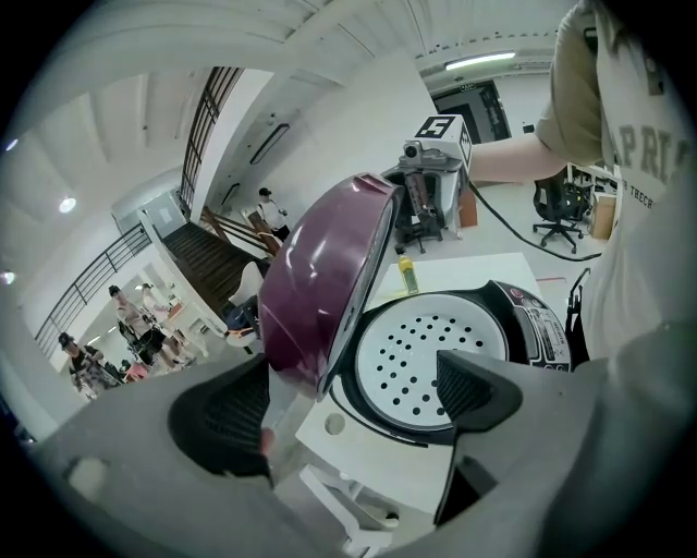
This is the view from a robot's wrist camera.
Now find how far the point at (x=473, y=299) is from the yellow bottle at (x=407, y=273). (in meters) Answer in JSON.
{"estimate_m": 0.29}
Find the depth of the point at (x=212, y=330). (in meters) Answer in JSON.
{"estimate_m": 2.04}
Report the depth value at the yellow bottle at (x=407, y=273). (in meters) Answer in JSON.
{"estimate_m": 0.54}
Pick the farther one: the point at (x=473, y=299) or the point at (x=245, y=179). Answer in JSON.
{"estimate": "point at (x=245, y=179)"}
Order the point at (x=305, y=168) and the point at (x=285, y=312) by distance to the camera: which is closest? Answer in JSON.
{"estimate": "point at (x=285, y=312)"}
